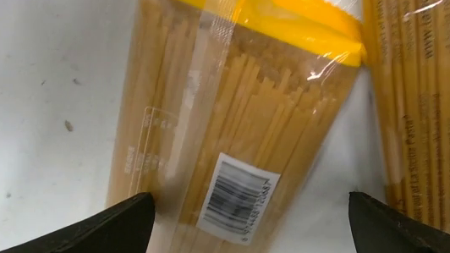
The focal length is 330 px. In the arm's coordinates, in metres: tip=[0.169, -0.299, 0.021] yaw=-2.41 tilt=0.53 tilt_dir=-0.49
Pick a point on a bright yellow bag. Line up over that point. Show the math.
Bright yellow bag: pixel (217, 124)
Spot straight below the gripper: (249, 199)
Offset right in the picture ≈ -0.007 m
Offset up in the picture ≈ 0.039 m
Picture right, in the arm's axes = (cos(yaw), sin(yaw)) = (cos(-2.41), sin(-2.41)) = (-0.744, -0.668)
Picture up, in the arm's axes = (-sin(yaw), cos(yaw)) = (0.668, -0.744)
Move = offset right × picture right + offset up × picture up = -0.007 × (-0.744, -0.668) + 0.039 × (0.668, -0.744) = (0.031, -0.024) m
Goal = tip + move = (0.169, -0.299) + (0.031, -0.024) = (0.200, -0.323) m
Length of the move = √(0.031² + (-0.024)²) = 0.039 m
Lined up to begin with (within 0.02 m)? 0.039 ≥ 0.02, so no
